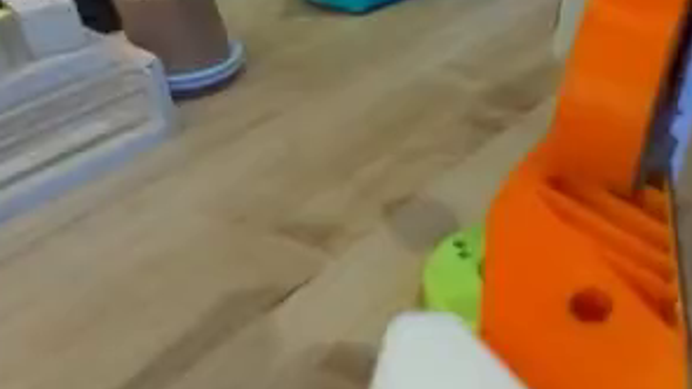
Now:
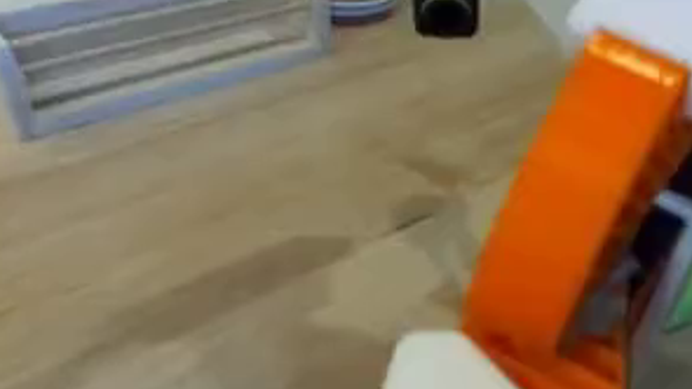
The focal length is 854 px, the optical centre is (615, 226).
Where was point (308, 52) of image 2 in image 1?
[154, 135]
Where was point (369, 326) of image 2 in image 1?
out of view
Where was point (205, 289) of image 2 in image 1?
out of view
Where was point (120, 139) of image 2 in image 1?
out of view
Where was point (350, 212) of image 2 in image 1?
[225, 294]
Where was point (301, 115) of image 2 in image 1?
[158, 203]
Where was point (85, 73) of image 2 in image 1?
out of view
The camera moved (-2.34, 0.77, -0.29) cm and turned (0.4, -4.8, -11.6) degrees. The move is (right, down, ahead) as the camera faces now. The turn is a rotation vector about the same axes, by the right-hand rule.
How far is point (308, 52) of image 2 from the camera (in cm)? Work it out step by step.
Match in image 1: (154, 135)
Lens distortion: small
Without the rotation = (154, 135) rotated by (-0.4, 4.8, 11.6) degrees = (268, 64)
Parallax in x = 268 - 308 = -40 px
Pixels from centre = 268 - 615 = -347 px
Depth = (focal length * move right - pixels from centre * move ahead) / parallax = (854 * (-2.34) - (-347) * (-0.29)) / (-40) = (-1998.36 - 100.63) / (-40) = -2098.99 / (-40) = 52.5 cm
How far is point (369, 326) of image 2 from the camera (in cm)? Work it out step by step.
Match in image 1: out of view, so can't triangulate
Depth ~ 37.3 cm
